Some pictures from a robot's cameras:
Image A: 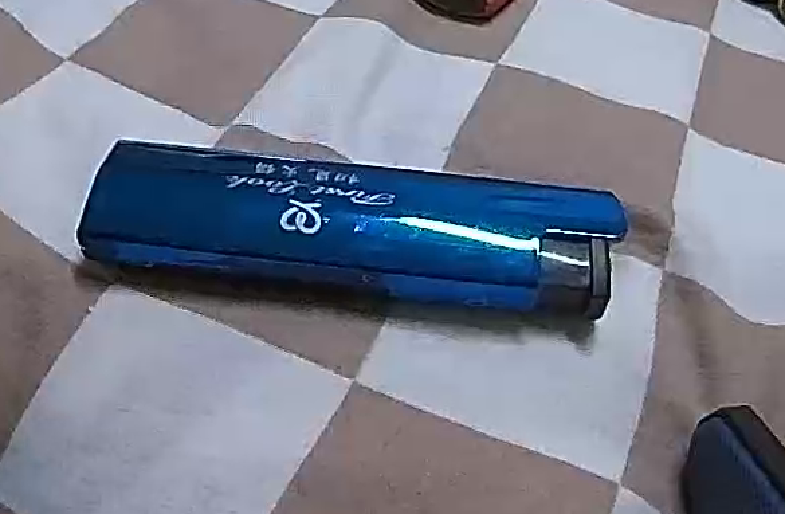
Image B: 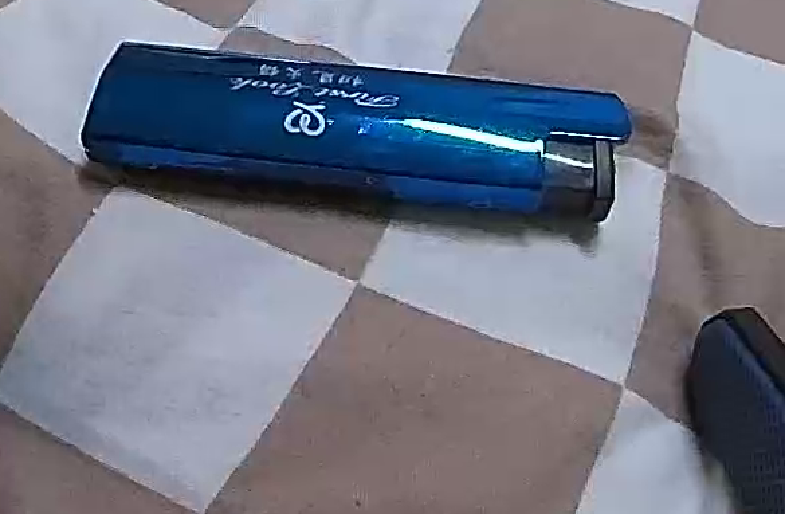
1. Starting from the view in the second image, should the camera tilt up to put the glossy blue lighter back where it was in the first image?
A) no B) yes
B)
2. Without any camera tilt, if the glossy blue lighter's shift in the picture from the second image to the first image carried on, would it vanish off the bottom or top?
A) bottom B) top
A)
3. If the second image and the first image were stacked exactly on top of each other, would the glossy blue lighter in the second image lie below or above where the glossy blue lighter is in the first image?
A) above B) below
A)
